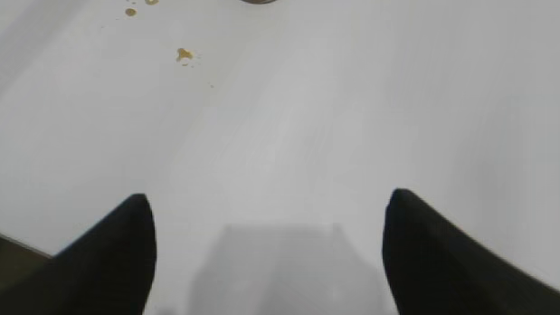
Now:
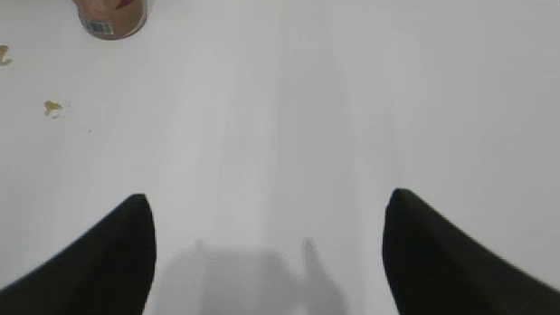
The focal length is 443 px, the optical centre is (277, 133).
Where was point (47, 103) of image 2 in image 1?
[180, 50]
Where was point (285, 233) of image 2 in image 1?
[372, 241]
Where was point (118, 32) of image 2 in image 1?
out of view
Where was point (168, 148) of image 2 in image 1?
[278, 122]
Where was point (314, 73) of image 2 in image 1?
[445, 84]
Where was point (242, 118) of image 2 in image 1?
[357, 111]
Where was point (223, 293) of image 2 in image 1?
[296, 280]
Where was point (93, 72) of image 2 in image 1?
[227, 30]
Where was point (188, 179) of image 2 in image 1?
[289, 158]
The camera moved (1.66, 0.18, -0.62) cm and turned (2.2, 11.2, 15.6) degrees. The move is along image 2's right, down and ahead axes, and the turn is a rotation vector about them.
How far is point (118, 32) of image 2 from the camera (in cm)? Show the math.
Match in image 1: out of view, so can't triangulate
Estimated depth ≈ 37.3 cm
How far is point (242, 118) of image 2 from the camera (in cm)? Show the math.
Match in image 1: (357, 111)
Lens distortion: small
Corrected for the turn = (357, 111) rotated by (-2.2, -11.2, -15.6) degrees = (264, 119)
Shift in x = 264 - 242 = 22 px
Pixels from centre = 264 - 277 = -13 px
Depth = (focal length × move right - pixels from centre × move ahead) / shift = (443 × 1.66 - (-13) × (-0.62)) / 22 = (735.38 - 8.06) / 22 = 727.32 / 22 = 33.1 cm
